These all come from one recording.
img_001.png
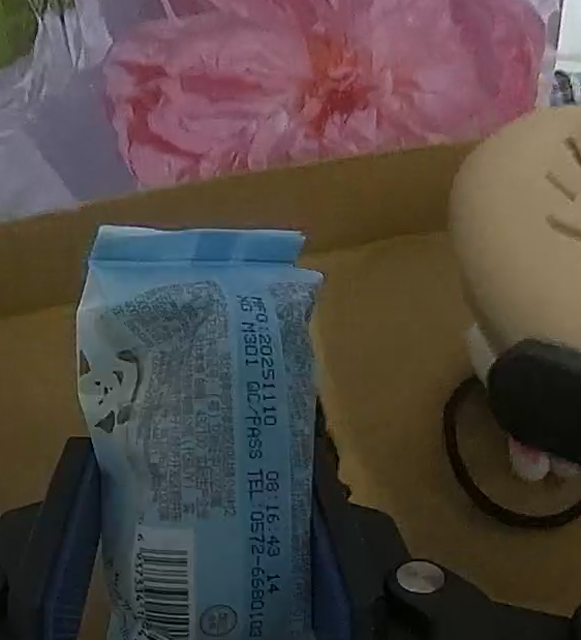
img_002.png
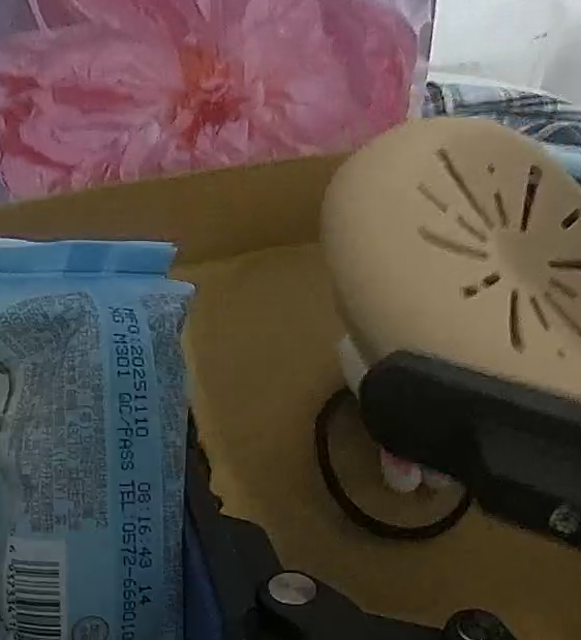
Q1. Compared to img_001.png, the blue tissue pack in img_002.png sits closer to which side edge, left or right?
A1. Left

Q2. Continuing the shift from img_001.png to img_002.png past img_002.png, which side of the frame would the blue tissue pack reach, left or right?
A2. Left

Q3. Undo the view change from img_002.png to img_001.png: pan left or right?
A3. Right

